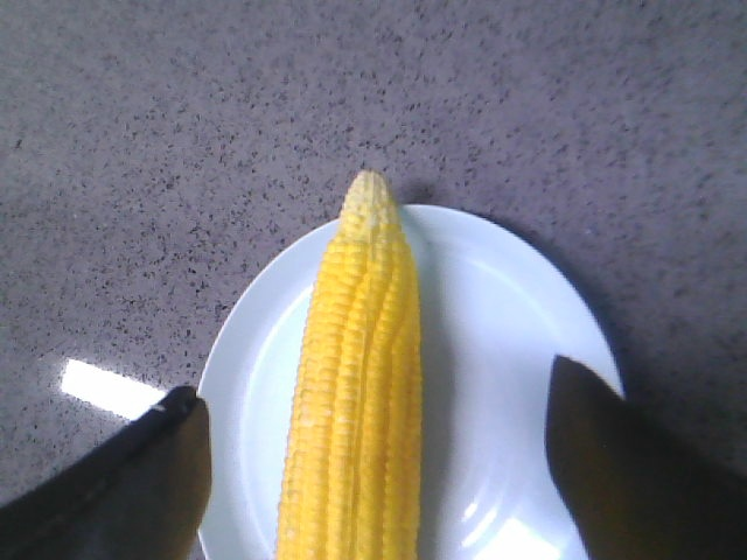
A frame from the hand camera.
The axial distance from the jaws to the plate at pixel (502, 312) is 10 centimetres.
Projected onto the approach axis, the distance from the fingertips to the corn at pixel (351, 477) comes to 6 centimetres.
Compared with the jaws, the plate is off to the right.
The gripper is lined up with the corn once it moves 1 centimetre to the left and 6 centimetres down.
